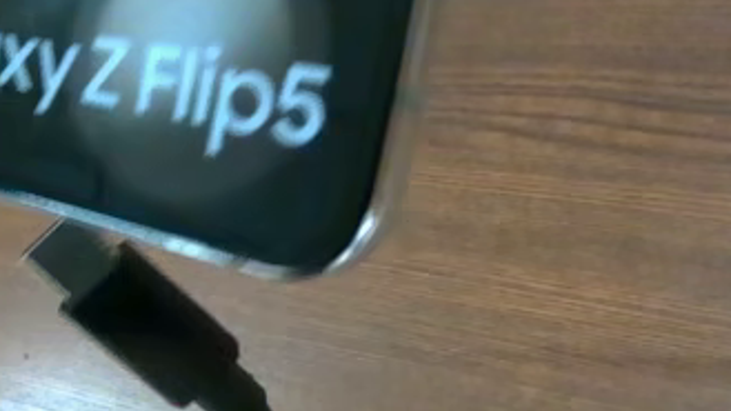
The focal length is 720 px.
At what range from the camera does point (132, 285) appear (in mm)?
82

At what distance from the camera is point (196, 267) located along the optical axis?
411mm

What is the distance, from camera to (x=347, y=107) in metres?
0.060

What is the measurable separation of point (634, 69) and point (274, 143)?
31.7 centimetres

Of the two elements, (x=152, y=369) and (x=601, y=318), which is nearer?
(x=152, y=369)

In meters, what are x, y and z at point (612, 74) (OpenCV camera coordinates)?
(0.113, -0.061, 0.349)

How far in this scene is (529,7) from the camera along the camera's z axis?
0.366m

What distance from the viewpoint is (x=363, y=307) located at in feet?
1.228

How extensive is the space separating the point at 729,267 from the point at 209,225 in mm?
309

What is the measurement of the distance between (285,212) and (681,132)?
1.024 feet

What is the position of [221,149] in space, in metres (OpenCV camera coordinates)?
(-0.013, -0.005, 0.064)

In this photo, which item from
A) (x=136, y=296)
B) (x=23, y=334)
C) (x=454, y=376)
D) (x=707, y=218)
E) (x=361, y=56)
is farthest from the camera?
(x=23, y=334)

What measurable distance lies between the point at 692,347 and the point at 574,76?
0.431 feet

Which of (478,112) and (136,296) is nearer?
(136,296)

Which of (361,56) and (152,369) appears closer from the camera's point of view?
(361,56)

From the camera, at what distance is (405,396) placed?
1.188 ft

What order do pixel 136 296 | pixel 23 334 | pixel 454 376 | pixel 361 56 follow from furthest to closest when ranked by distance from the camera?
pixel 23 334
pixel 454 376
pixel 136 296
pixel 361 56

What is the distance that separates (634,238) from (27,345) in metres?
0.362

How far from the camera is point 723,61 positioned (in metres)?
0.334

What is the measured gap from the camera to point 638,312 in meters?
0.333

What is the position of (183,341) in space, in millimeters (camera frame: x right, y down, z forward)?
(-22, 16, 85)

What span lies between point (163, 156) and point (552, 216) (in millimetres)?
303

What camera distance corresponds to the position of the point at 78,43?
0.069 meters
